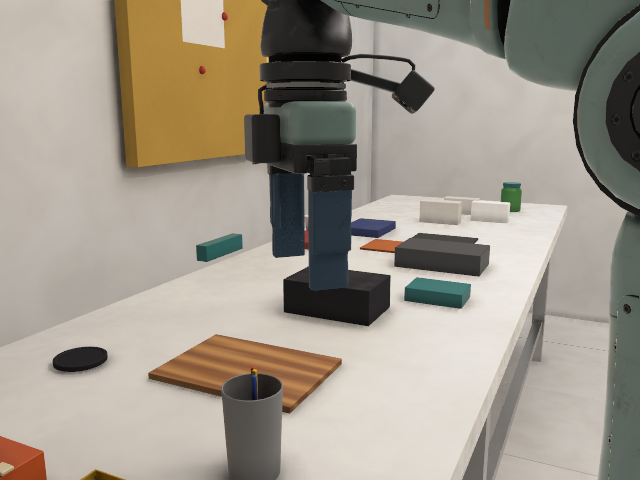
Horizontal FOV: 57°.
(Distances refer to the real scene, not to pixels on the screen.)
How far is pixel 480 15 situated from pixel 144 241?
1.844 metres

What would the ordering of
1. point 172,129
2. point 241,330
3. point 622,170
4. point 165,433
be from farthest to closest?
point 172,129 → point 241,330 → point 165,433 → point 622,170

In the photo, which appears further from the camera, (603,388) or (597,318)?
(597,318)

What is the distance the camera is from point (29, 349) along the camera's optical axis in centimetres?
114.3

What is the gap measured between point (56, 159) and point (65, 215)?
162mm

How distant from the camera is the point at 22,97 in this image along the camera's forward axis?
153.5cm

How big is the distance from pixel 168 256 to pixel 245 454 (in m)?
1.498

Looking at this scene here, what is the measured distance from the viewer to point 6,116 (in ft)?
4.918

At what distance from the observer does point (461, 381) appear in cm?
100.6

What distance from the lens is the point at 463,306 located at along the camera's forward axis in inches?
54.72

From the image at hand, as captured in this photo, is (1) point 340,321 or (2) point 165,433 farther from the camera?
(1) point 340,321

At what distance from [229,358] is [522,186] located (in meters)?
2.844

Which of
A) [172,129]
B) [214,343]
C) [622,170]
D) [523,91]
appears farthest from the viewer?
[523,91]

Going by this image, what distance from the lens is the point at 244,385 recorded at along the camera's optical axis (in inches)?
30.00

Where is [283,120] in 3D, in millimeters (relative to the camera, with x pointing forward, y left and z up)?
(426, 27, 87)

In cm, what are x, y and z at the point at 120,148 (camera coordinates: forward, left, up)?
(186.2, 63.4, 29.1)

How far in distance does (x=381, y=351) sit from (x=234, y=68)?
1.500 meters

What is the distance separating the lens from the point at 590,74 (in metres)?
0.243

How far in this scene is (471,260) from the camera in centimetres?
163.7

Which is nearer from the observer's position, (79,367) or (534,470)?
(79,367)

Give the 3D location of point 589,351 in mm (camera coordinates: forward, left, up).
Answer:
(3043, -1400, -579)

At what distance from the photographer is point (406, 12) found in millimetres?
336

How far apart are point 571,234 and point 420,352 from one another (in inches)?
104.42
